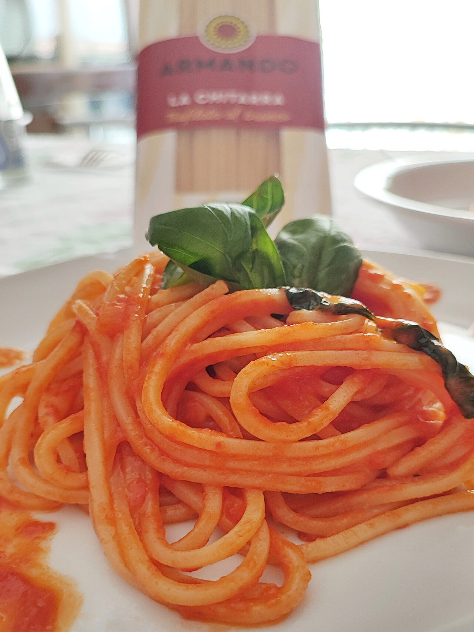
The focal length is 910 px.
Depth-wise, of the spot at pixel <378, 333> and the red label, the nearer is the spot at pixel <378, 333>.
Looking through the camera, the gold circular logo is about 43.4cm away.
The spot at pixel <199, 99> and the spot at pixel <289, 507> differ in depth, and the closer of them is the spot at pixel <289, 507>.
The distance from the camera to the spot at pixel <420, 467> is 31.9cm.
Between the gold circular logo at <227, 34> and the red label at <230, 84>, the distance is 2.3cm.
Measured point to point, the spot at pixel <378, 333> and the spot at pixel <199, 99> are 17.6cm apart.
